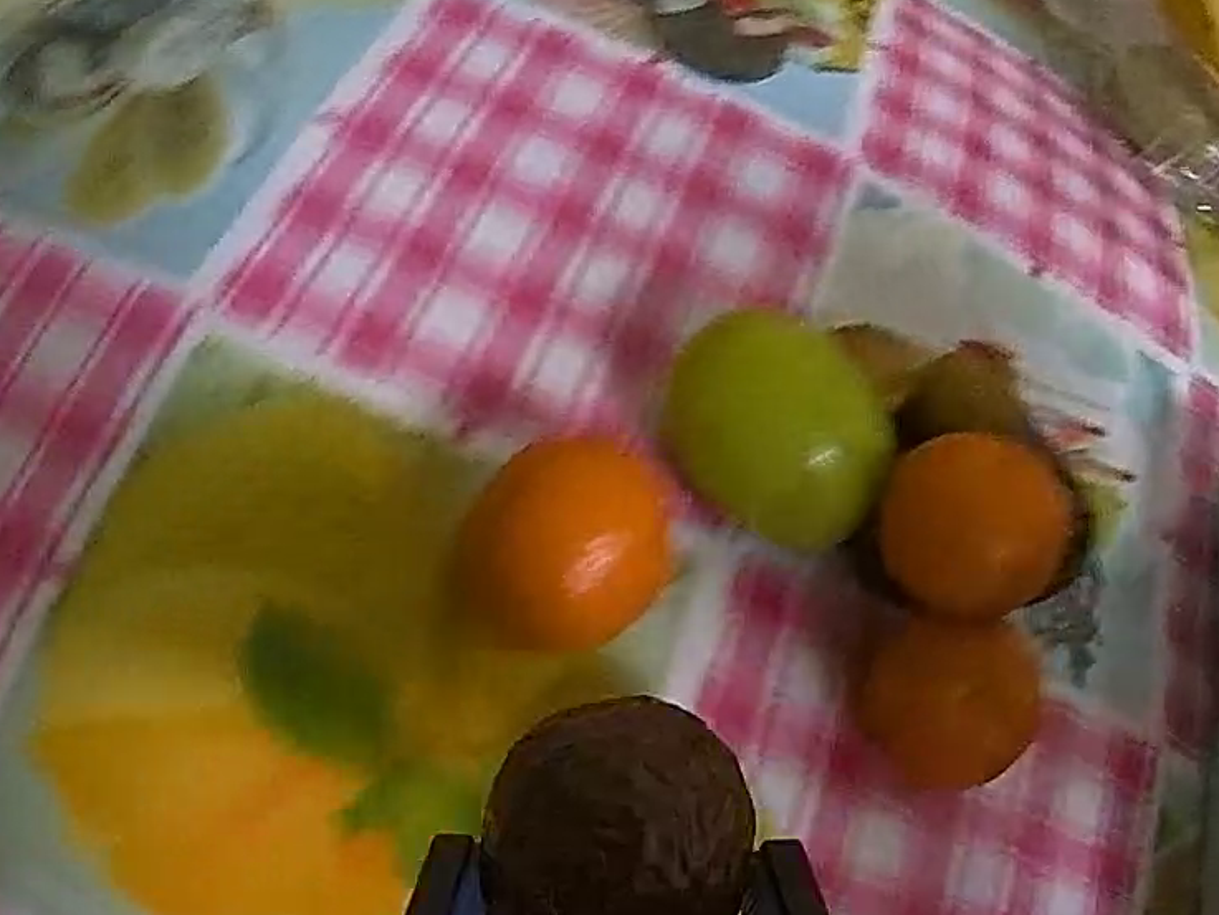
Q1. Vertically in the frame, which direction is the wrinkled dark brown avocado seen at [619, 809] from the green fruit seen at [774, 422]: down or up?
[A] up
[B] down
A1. [B]

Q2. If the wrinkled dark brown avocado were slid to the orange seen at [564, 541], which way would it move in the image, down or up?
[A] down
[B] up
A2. [B]

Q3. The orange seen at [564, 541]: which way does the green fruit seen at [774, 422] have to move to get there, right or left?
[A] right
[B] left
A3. [B]

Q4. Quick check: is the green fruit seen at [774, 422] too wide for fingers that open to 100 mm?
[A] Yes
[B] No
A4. [B]

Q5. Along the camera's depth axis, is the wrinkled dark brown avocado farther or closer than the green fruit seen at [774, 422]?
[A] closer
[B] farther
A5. [A]

